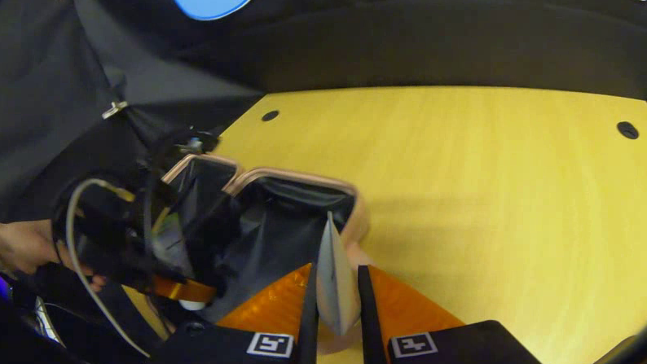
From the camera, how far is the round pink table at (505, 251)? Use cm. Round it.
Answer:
The camera can't see the round pink table from here.
Do you have the yellow table in sight?
Answer:
Yes
